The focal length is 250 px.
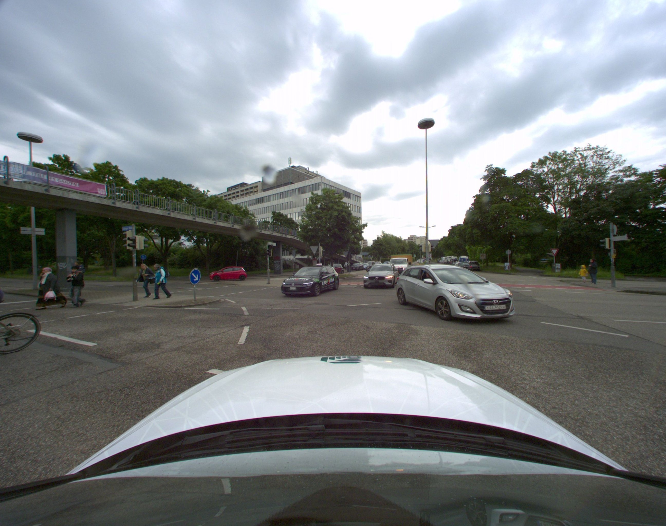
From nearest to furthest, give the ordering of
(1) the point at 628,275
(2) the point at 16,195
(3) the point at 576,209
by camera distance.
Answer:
(2) the point at 16,195 → (1) the point at 628,275 → (3) the point at 576,209

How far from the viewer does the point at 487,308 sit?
598 centimetres

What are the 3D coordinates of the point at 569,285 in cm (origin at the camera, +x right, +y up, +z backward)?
(1474, -148, -1585)

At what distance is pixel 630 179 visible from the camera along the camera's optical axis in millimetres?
27187

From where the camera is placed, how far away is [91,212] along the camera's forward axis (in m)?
15.7

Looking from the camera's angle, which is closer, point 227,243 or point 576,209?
point 576,209

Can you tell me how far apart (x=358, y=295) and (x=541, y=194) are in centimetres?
3312

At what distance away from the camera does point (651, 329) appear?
5.37m

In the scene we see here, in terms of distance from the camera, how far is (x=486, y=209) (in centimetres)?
3352

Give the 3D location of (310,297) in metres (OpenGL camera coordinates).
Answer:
(-1.29, -1.65, -11.64)

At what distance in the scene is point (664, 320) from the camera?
245 inches

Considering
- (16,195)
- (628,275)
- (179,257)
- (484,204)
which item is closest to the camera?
(16,195)

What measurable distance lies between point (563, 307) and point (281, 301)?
9963mm

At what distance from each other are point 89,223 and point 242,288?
2754 cm

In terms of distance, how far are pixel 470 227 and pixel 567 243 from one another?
1099 centimetres

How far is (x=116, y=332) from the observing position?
19.0ft

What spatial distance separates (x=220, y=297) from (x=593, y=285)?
21.7 meters

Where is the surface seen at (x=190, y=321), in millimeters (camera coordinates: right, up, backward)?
(-4029, -1623, -6839)

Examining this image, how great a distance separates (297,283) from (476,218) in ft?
102

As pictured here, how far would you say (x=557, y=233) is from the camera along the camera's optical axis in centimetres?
3333

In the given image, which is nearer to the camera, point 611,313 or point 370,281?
point 611,313

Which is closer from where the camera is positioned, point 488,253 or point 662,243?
point 662,243

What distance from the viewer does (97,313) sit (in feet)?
26.9
